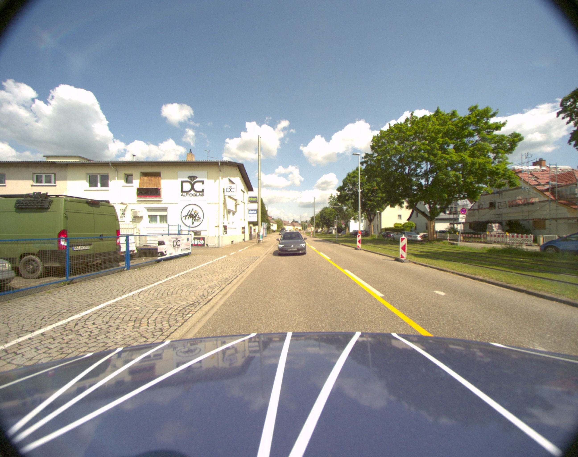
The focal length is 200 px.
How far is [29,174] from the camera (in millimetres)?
17303

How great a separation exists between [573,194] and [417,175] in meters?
14.3

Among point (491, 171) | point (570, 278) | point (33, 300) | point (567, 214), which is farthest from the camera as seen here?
point (567, 214)

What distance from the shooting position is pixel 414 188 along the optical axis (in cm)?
2516

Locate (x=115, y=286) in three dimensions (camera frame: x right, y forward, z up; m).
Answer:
(-5.01, 5.84, -1.59)

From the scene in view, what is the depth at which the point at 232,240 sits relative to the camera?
20141 mm

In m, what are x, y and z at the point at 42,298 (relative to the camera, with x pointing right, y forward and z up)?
(-5.93, 4.87, -1.62)

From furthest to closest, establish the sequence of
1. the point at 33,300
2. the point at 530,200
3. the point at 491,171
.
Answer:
the point at 530,200 → the point at 491,171 → the point at 33,300

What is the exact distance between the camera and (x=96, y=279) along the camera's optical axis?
626cm

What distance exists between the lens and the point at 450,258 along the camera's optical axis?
11.9 metres

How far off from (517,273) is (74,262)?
48.9 ft

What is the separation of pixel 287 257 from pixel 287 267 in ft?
11.4

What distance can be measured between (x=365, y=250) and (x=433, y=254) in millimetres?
4385

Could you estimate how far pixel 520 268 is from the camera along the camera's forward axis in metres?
8.71

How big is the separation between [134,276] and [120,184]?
1466 cm

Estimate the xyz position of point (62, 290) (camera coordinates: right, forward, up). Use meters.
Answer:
(-6.17, 5.49, -1.61)

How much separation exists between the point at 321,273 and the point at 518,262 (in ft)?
35.3

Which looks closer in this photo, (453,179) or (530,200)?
(453,179)

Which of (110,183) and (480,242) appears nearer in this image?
(110,183)

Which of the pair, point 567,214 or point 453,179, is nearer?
point 453,179

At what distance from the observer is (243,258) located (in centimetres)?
1202

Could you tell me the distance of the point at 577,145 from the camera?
32.5 feet

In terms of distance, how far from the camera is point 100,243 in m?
6.38
